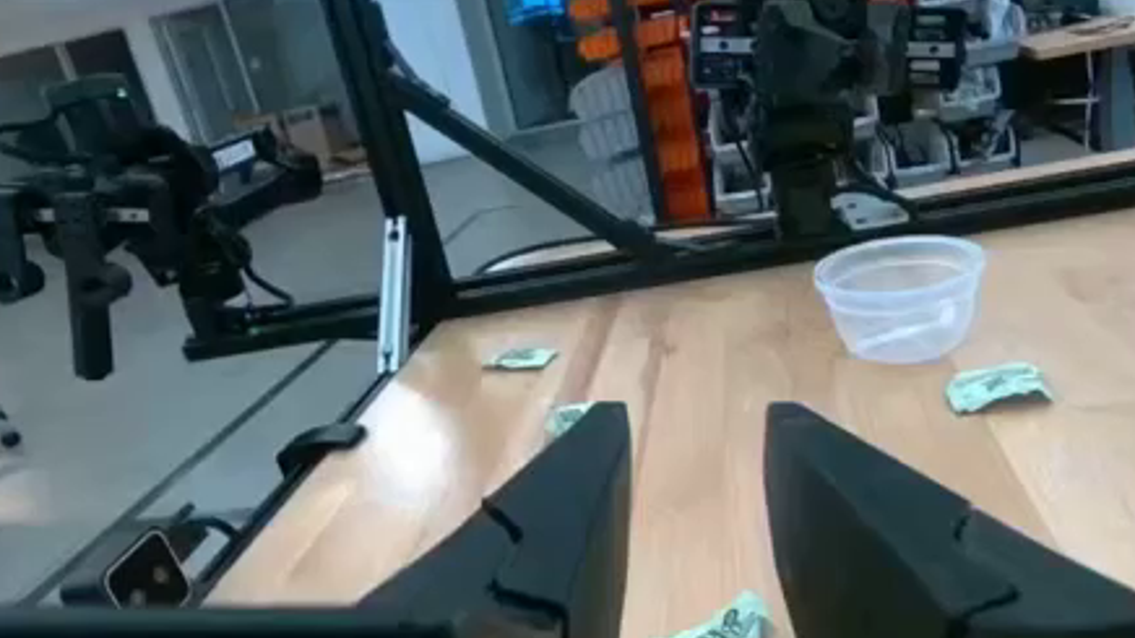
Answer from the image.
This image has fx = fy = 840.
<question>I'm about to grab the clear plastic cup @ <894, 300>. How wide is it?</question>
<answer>9.0 centimetres.</answer>
